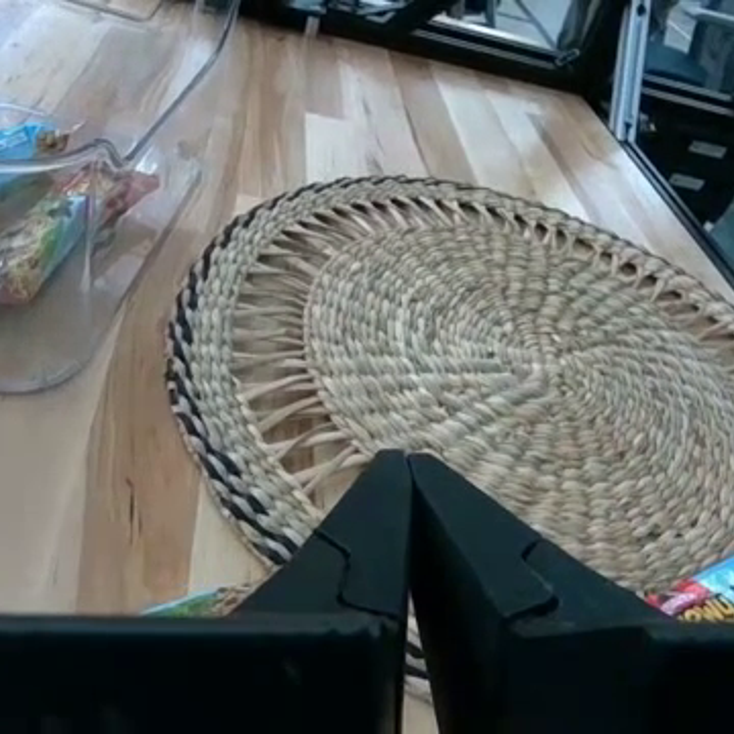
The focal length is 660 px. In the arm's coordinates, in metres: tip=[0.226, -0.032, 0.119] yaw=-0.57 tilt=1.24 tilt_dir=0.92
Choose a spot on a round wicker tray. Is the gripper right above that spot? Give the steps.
Round wicker tray: at (421, 317)
Spot straight below the gripper: below the image
Error right in the image ≈ 0.051 m
Error up in the image ≈ 0.219 m
Image right, in the arm's axes = (cos(yaw), sin(yaw)) = (cos(-0.57), sin(-0.57)) = (0.842, -0.540)
Image up, in the arm's axes = (-sin(yaw), cos(yaw)) = (0.540, 0.842)
Move = error right × image right + error up × image up = 0.051 × (0.842, -0.540) + 0.219 × (0.540, 0.842) = (0.161, 0.157) m
Goal = tip + move = (0.226, -0.032) + (0.161, 0.157) = (0.387, 0.125) m
Distance to move = √(0.161² + 0.157²) = 0.225 m
Lined up (within 0.02 m)? 0.225 ≥ 0.02, so no
